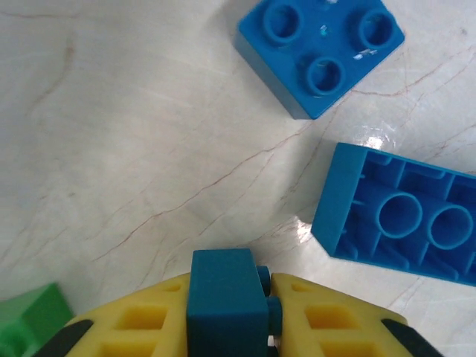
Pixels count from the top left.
Operator: A curtain drawn across the picture starting from the left side would cover which first, the blue lego at (396, 212) or the blue brick at (227, 305)?
Robot: The blue brick
Operator: With x increasing toward the image's left edge, which of the blue lego at (396, 212) or the blue brick at (227, 305) has the smaller x?
Robot: The blue lego
